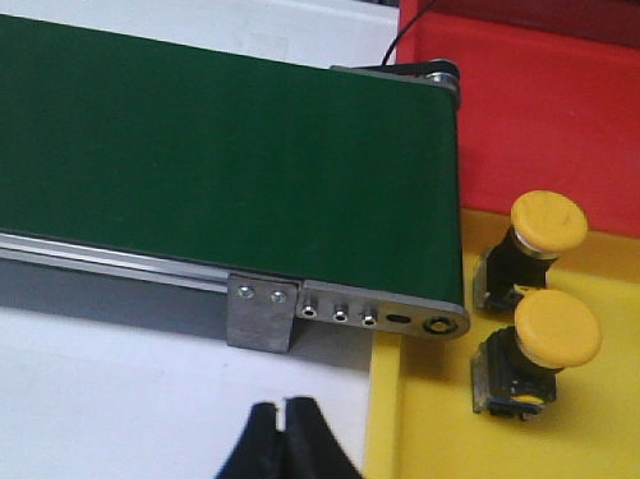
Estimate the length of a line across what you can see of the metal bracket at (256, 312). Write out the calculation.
True size ~ 3.3 cm
Edge pixels: (227, 308), (293, 318)
Size in pixels = sqrt((293 - 227)**2 + (318 - 308)**2) = 67 px
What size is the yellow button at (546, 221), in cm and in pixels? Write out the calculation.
True size ~ 3.7 cm
Edge pixels: (512, 221), (586, 221)
Size in pixels = 586 - 512 = 74 px
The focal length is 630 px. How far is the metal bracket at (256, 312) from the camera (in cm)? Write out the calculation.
Depth = focal length * true size / size in pixels = 630 * 3.3 / 67 = 31.0 cm
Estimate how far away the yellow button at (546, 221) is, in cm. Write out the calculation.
Depth = focal length * true size / size in pixels = 630 * 3.7 / 74 = 31.5 cm
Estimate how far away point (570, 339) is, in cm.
27.5
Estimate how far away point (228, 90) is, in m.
0.350
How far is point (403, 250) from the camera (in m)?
0.302
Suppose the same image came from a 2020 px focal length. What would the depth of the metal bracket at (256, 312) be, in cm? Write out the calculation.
Depth = focal length * true size / size in pixels = 2020 * 3.3 / 67 = 99.5 cm
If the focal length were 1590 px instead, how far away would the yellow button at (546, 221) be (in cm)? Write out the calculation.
Depth = focal length * true size / size in pixels = 1590 * 3.7 / 74 = 79.5 cm
